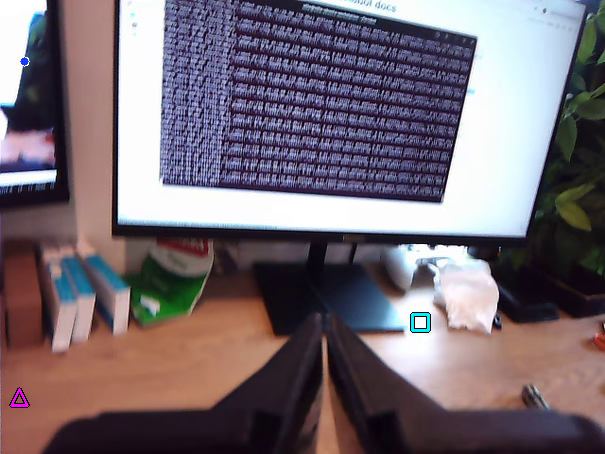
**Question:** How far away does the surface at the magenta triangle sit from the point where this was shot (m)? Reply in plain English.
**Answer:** Around 0.377 metres.

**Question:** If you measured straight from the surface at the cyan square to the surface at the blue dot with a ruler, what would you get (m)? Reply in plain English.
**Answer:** Straight line: 0.558 metres.

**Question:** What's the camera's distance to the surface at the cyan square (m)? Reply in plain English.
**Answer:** Roughly 0.606 metres from the viewpoint.

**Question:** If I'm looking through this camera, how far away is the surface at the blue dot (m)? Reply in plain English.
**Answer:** It's about 0.421 metres away.

